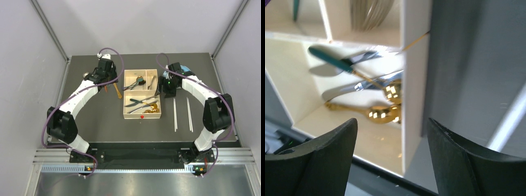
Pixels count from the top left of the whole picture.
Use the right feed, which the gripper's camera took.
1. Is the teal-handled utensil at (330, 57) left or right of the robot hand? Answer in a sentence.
Relative to the gripper, the teal-handled utensil at (330, 57) is on the left.
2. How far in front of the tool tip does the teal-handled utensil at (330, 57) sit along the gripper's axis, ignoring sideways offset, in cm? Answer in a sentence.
In the gripper's forward direction, the gap from the tips to the teal-handled utensil at (330, 57) measures 12.2 cm.
